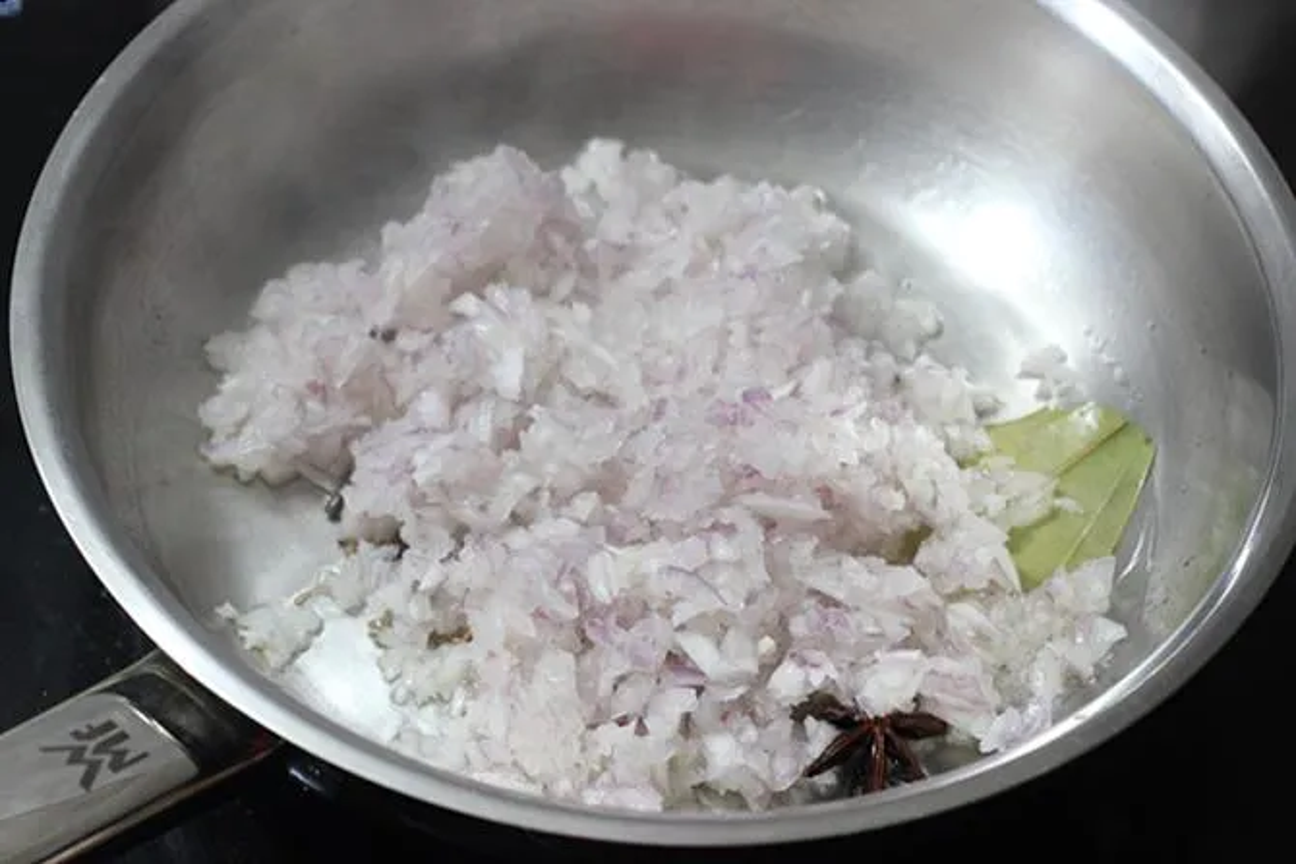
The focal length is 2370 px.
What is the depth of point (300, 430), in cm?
47.0
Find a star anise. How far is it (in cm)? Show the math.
Position in the image: (869, 743)
Edge pixels: (792, 718), (944, 733)
Size in the image = √((944 - 792)² + (733 - 718)²) = 153 px
Real size ≈ 2.8 cm
Depth = focal length · real size / size in the image = 2370 · 2.8 / 153 = 43.4 cm
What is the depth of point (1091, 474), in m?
0.481
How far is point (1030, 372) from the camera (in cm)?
50.7
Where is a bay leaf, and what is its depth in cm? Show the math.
Position in the image: (1084, 480)
Edge pixels: (1037, 586), (1107, 408)
Size in the image = √((1107 - 1037)² + (586 - 408)²) = 191 px
Real size ≈ 3.9 cm
Depth = focal length · real size / size in the image = 2370 · 3.9 / 191 = 48.4 cm
